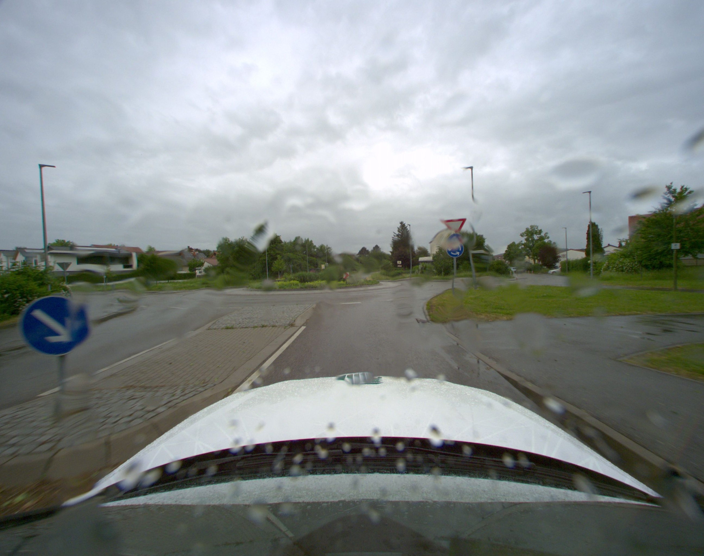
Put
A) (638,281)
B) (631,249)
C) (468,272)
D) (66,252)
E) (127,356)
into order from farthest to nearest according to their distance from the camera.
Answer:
(66,252), (468,272), (631,249), (638,281), (127,356)

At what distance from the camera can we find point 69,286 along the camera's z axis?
20.9 m

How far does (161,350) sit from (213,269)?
76150mm

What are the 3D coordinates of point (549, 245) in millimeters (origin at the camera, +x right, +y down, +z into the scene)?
(50208, -8063, 68889)

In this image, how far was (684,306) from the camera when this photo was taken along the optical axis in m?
9.13

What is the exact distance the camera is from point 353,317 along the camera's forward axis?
9226 millimetres

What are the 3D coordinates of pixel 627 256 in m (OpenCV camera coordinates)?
(30.06, -2.12, 29.22)

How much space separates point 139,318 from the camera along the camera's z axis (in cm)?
285

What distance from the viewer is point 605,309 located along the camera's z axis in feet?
28.5

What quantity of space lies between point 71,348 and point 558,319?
1020 centimetres

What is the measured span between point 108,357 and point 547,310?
1100 cm

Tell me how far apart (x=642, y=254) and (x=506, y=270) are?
58.3 ft

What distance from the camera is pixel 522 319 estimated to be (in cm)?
803

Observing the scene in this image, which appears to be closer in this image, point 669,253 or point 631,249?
point 669,253

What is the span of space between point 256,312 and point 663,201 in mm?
32552

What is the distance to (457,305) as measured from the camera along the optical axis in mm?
10104

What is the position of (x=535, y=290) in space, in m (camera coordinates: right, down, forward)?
(10.49, 0.84, 15.50)

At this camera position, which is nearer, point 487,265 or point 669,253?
point 669,253

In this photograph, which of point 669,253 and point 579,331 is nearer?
point 579,331

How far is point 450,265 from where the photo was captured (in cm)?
4122

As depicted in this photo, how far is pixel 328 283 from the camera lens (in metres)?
21.6

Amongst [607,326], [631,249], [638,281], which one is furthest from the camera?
[631,249]

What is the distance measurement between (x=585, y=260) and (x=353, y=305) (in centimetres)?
4173
